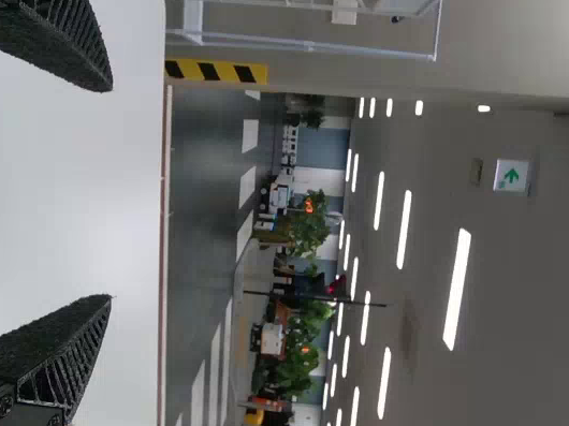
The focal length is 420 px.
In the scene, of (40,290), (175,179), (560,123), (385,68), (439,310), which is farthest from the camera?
(439,310)

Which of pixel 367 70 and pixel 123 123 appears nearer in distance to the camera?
pixel 123 123

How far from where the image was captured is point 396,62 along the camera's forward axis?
2062 mm

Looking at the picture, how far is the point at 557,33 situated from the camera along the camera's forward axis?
1991 millimetres

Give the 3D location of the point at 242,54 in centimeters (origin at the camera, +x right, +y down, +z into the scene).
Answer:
(-21.5, -80.6, 209.3)

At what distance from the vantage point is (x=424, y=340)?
5.275 m

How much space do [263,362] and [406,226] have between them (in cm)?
559.6

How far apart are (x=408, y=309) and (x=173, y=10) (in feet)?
17.018

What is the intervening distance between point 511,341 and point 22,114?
3679 millimetres

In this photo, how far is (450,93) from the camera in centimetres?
223.1

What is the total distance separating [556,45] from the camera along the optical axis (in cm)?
200.1

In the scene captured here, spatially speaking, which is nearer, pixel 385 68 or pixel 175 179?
pixel 385 68

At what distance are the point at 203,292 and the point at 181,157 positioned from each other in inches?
72.62

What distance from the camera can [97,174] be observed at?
461 mm

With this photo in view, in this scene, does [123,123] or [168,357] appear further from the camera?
[168,357]

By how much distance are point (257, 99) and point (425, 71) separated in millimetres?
6095

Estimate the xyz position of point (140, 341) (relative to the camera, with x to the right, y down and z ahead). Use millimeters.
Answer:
(-218, 194, 640)

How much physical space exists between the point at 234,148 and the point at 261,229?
11.539 feet

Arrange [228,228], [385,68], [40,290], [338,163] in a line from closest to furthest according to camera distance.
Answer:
[40,290] → [385,68] → [228,228] → [338,163]

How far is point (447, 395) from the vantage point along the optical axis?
174.21 inches

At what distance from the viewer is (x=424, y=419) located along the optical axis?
5.068m

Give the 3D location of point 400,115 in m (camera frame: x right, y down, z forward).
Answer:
(2.037, -1.715, 7.333)

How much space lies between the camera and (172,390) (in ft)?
12.613
